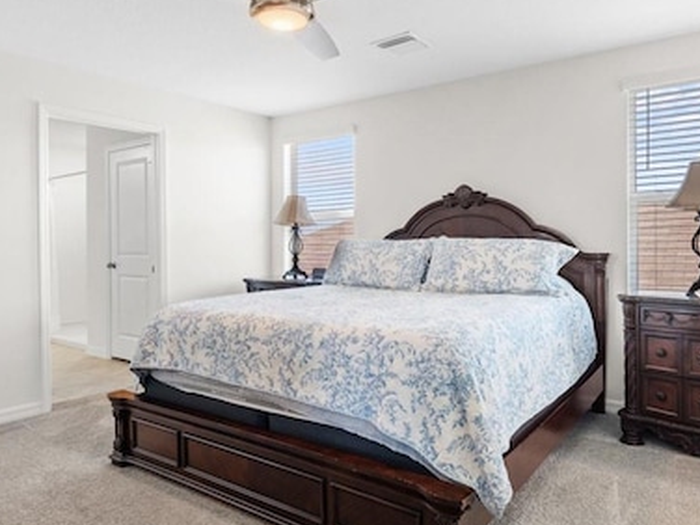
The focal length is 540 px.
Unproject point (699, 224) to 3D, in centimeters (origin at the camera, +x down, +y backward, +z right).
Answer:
(-24, -323, 220)

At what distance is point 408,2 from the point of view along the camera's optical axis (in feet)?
9.57

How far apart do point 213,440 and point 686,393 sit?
2445mm

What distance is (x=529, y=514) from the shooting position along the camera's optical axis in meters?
2.27

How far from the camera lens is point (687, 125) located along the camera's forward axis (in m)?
3.27

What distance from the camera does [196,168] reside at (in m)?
5.04

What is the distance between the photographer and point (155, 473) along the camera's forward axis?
9.28 feet

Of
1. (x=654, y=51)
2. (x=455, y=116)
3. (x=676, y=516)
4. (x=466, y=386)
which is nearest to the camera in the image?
(x=466, y=386)

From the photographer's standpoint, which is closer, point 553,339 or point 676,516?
point 676,516

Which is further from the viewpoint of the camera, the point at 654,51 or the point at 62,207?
the point at 62,207

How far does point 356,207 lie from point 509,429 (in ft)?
10.4

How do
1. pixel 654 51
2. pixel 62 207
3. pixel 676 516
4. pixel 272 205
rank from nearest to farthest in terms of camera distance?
pixel 676 516
pixel 654 51
pixel 272 205
pixel 62 207

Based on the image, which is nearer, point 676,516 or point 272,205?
point 676,516

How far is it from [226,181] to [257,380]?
10.8 feet

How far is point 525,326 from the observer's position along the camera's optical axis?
2471 millimetres

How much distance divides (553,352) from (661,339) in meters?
0.73

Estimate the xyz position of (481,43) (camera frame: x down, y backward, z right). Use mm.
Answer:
(-1438, -3467, 871)

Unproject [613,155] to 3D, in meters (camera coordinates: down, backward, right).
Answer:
(-0.72, -3.51, 1.79)

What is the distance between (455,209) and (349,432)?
98.3 inches

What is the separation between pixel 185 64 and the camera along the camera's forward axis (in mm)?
4036

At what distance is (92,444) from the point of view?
3337mm

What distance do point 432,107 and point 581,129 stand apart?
126 centimetres

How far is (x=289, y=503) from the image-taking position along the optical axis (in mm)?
2247
